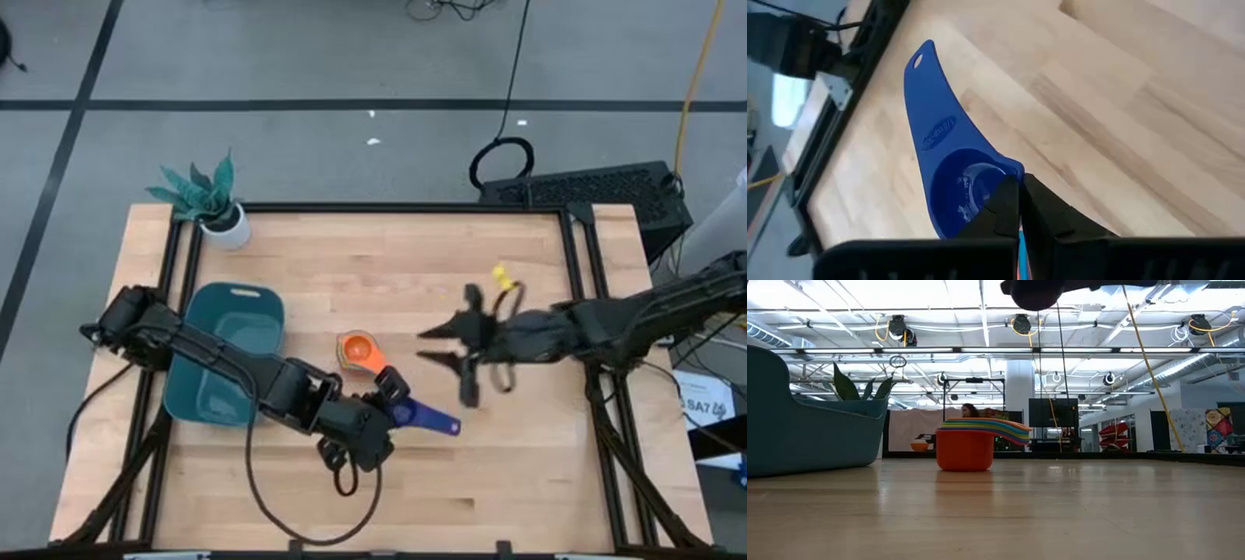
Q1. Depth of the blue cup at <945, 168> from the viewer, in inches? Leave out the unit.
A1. 5.1

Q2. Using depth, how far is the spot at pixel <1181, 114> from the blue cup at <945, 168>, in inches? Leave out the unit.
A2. 8.6

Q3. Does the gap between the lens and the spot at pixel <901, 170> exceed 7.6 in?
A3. yep

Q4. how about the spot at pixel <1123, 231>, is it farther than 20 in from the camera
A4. nope

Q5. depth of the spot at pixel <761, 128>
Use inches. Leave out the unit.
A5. 117.9

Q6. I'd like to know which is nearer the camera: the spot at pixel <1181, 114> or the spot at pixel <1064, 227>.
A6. spot at pixel <1064, 227>

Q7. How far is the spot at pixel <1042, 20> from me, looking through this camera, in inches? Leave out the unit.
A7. 11.8

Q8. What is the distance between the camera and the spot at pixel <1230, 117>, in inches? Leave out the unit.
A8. 8.2

